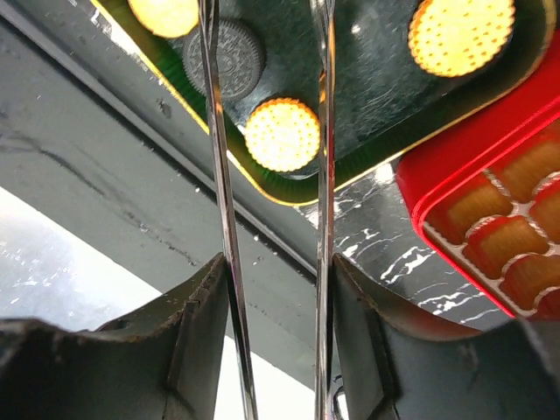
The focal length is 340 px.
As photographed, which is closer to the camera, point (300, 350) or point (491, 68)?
point (491, 68)

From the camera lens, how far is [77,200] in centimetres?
27.2

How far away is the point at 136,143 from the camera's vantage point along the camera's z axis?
24.4 centimetres

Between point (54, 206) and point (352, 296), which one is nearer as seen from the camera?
point (352, 296)

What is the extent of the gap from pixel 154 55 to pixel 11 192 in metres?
0.18

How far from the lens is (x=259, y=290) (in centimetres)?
31.7

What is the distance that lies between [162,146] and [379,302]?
214 mm

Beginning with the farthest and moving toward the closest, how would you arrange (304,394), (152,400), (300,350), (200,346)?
(304,394) → (300,350) → (200,346) → (152,400)

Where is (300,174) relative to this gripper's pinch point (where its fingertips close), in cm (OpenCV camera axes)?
(1.4, -4.7, 9.6)

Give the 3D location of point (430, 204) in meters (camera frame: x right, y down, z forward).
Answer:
(0.080, -0.005, 0.188)

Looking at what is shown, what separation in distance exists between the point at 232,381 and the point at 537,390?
43.0 centimetres

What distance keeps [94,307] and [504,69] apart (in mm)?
396

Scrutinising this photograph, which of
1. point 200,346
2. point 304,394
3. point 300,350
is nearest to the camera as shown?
point 200,346

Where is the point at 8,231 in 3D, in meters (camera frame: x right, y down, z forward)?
(-0.242, 0.016, 0.298)

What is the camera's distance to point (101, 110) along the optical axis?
0.763ft

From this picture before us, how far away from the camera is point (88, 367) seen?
4.5 cm

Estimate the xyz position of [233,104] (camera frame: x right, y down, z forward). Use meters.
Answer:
(-0.032, -0.070, 0.219)

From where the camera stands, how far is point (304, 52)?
19.9 cm

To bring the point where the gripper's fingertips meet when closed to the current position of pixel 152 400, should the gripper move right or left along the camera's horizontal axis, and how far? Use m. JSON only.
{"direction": "left", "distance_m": 0.023}

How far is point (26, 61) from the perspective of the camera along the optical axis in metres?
0.22

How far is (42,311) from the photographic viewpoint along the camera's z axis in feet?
1.18

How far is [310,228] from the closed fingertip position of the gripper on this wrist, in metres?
0.14

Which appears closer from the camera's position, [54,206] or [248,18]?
[248,18]

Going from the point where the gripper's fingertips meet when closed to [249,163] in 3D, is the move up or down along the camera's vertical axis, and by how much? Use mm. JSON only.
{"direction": "up", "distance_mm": 53}

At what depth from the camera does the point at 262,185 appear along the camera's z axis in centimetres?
23.4

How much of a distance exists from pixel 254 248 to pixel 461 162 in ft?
0.56

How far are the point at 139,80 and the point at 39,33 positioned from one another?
6.4 centimetres
